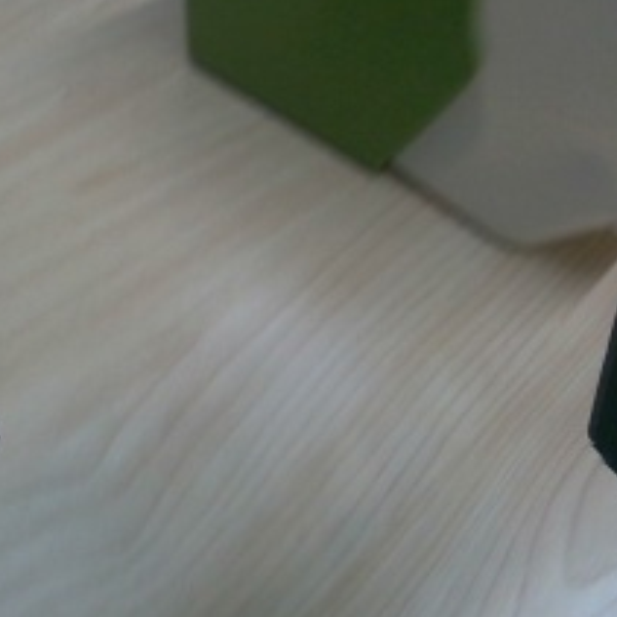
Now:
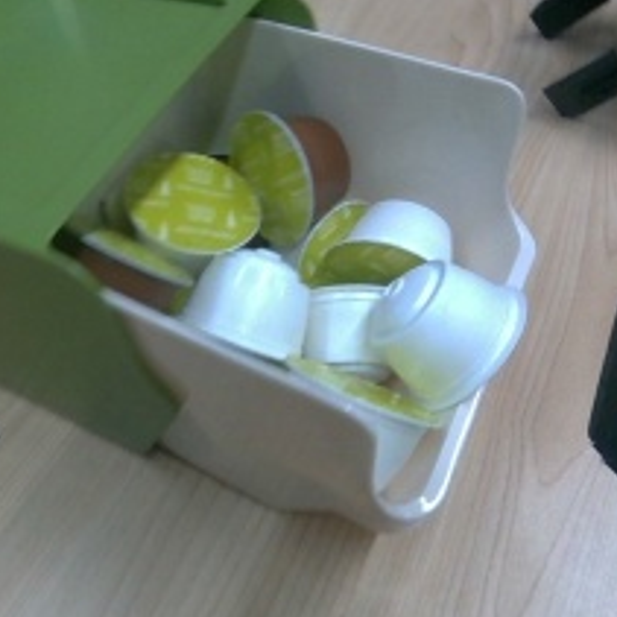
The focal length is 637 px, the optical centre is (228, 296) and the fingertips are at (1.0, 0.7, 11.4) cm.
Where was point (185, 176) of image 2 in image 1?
out of view
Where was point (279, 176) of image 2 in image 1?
out of view
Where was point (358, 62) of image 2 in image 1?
out of view
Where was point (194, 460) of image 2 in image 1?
[429, 179]
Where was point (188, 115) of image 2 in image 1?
out of view
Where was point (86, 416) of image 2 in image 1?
[327, 124]
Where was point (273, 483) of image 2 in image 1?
[520, 197]
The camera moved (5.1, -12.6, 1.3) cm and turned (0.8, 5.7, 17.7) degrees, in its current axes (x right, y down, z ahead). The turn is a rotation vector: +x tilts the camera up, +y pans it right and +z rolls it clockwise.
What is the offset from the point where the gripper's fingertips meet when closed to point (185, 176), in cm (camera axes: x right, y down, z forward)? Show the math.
In image 1: out of view, so can't triangulate
Estimated depth ≈ 25.2 cm
Right of the camera = (x − centre x) × depth / focal length = (185 − 228) × 25.2 / 637 = -1.7 cm
Down from the camera = (y − centre y) × depth / focal length = (176 − 296) × 25.2 / 637 = -4.7 cm
From the fingertips = (right, down, depth) − fingertips = (-1.7, -4.7, 25.2) − (1.0, 0.7, 11.4) = (-2.7, -5.4, 13.8) cm
If I closed now, would that point be between the fingertips? no
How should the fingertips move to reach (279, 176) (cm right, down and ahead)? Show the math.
In image 1: out of view, so can't triangulate
Estimated depth ≈ 23.9 cm
Right of the camera = (x − centre x) × depth / focal length = (279 − 228) × 23.9 / 637 = 1.9 cm
Down from the camera = (y − centre y) × depth / focal length = (176 − 296) × 23.9 / 637 = -4.5 cm
From the fingertips = (right, down, depth) − fingertips = (1.9, -4.5, 23.9) − (1.0, 0.7, 11.4) = (0.9, -5.2, 12.5) cm
If I closed now, would that point be between the fingertips? no
